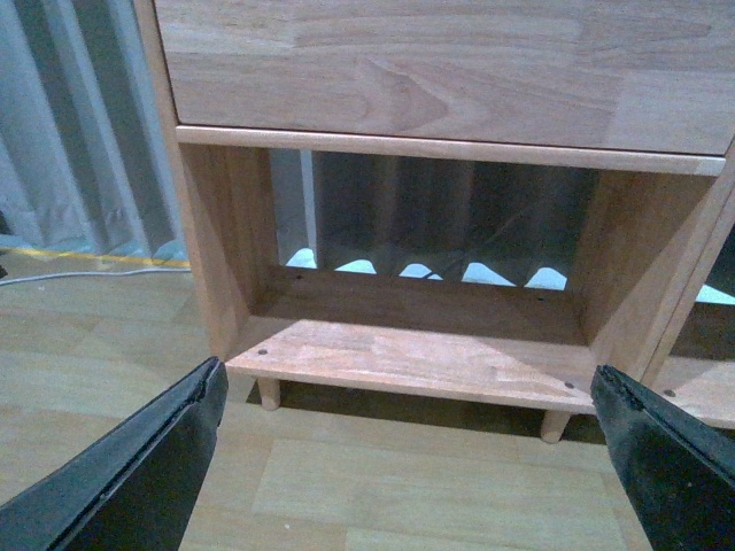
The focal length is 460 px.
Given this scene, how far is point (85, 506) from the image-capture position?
0.061 meters

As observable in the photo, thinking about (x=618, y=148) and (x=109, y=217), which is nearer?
(x=618, y=148)

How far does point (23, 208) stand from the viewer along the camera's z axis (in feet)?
3.635

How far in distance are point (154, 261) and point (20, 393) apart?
42.0 cm

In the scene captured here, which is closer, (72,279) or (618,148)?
(618,148)

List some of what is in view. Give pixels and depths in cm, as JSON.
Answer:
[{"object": "wood floor", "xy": [115, 344], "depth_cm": 88.8}]

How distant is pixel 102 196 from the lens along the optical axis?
1.088m

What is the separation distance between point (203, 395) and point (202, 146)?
0.484m

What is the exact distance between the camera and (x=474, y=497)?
64.6cm

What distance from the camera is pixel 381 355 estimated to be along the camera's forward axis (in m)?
0.687

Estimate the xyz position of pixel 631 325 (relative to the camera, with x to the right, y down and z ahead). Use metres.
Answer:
(0.334, 0.055, 0.575)

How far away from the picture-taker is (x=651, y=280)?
0.531 metres

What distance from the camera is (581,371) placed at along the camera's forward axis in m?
0.667

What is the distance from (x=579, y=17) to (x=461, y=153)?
0.141 meters

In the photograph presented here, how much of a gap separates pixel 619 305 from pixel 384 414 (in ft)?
1.308

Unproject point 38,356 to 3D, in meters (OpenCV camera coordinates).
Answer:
(-0.616, 0.140, 0.852)

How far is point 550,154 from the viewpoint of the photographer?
42.5 cm

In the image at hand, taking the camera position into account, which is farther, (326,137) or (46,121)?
(46,121)
